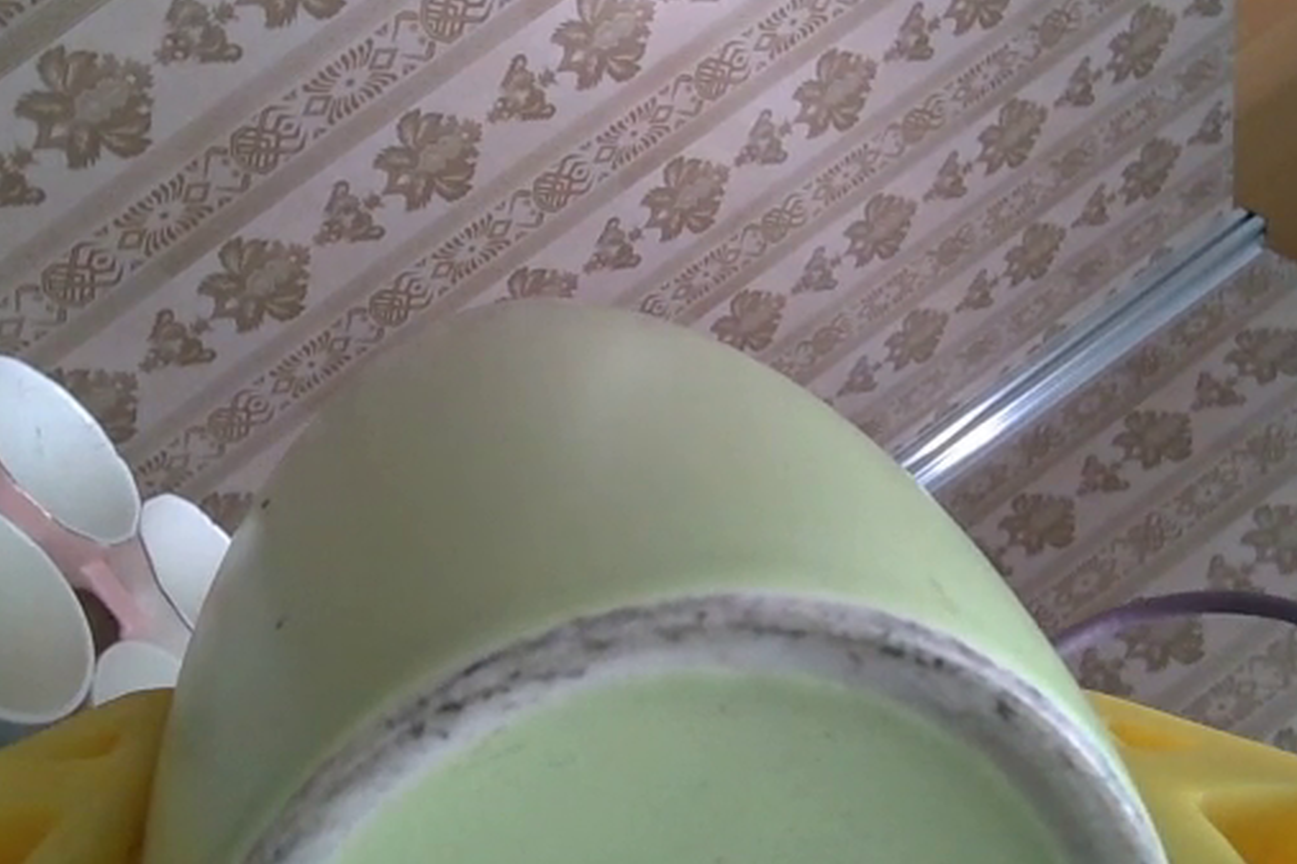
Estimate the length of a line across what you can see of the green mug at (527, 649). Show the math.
Real span ≈ 5.9 cm
Endpoints: (190, 649), (1052, 649)
Apparent span = 1052 − 190 = 862 px
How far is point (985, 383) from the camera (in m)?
1.007
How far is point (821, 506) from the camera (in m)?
0.061
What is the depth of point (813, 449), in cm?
6.9
